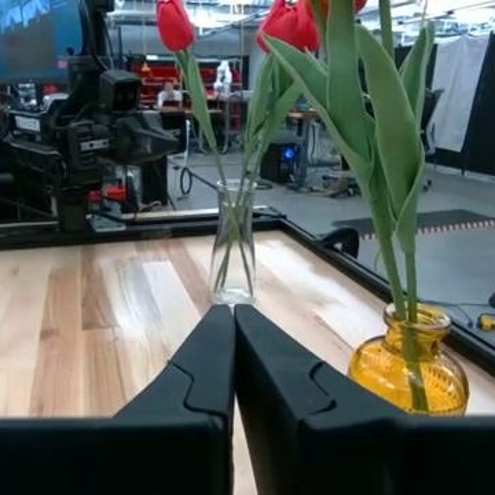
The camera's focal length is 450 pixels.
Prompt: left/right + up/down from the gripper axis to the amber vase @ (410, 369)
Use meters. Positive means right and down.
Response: (+0.107, +0.088)

